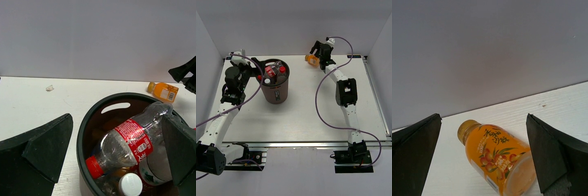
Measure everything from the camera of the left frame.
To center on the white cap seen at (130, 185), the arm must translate right.
